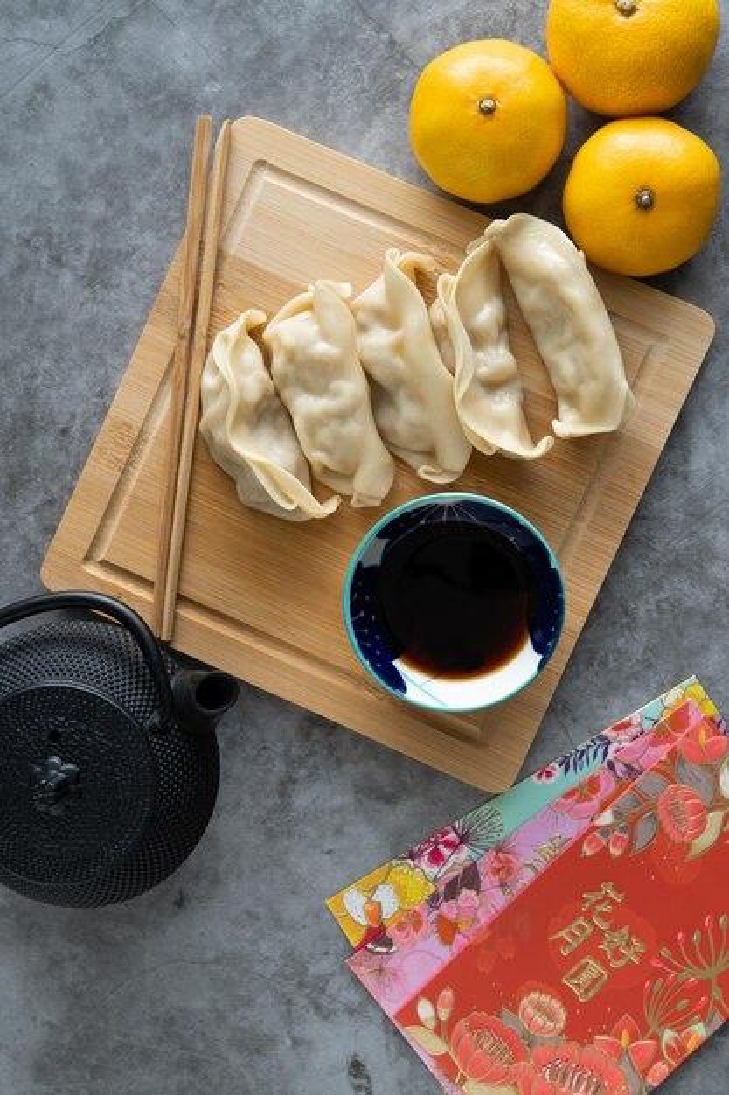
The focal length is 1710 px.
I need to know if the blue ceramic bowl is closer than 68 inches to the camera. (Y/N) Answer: Y
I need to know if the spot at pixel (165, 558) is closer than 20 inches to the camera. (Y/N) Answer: N
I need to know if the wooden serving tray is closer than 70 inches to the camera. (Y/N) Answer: Y
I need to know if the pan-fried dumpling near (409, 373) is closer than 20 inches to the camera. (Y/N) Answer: N
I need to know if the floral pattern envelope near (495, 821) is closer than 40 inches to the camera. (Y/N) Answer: Y
